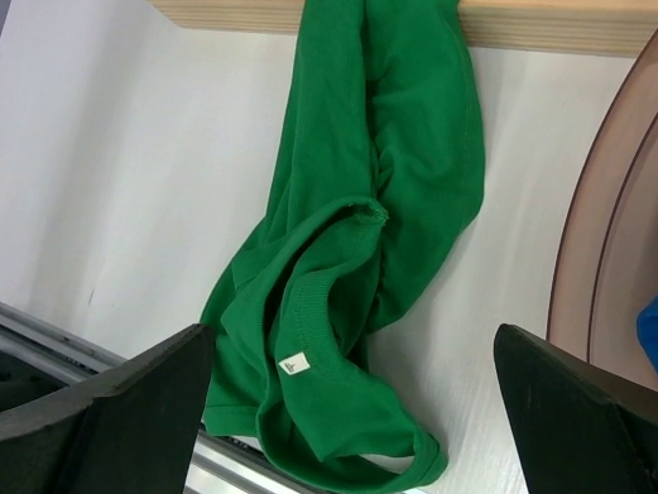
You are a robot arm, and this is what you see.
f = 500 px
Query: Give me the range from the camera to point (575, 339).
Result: Maybe 222mm.
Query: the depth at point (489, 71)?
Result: Depth: 367mm.
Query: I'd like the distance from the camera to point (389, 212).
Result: It's 349mm away.
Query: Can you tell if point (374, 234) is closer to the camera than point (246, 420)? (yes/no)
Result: yes
